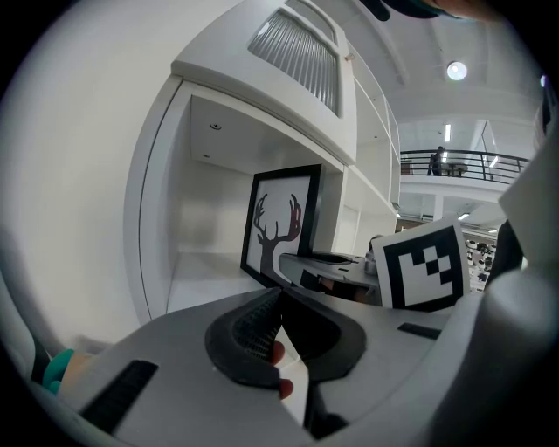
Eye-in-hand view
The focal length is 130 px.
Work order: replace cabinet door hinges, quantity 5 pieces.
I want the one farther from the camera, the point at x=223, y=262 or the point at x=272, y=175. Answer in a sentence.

The point at x=223, y=262 is further.

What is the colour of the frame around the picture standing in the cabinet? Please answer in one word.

Black

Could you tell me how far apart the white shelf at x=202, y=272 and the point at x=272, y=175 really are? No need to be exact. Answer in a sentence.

That's roughly 22 centimeters.

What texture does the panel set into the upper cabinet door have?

Vertical ridges or fluting

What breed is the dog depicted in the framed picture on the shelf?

The framed picture does not depict a dog; it shows an animal with antlers, resembling a deer.

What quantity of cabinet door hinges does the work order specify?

5 pieces

